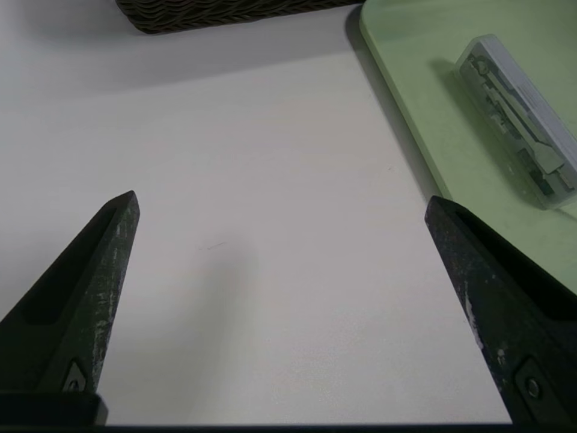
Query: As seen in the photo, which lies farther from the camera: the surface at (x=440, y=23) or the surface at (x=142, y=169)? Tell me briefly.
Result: Probably the surface at (x=440, y=23).
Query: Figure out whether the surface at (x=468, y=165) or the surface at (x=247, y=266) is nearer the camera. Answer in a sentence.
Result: The surface at (x=247, y=266) is closer.
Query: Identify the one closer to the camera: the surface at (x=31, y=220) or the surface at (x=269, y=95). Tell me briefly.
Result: Looks like the surface at (x=31, y=220).
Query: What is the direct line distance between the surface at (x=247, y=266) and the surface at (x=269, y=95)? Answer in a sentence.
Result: The distance is about 13.0 cm.
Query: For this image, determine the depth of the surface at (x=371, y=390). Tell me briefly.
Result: 21.0 cm from the camera.
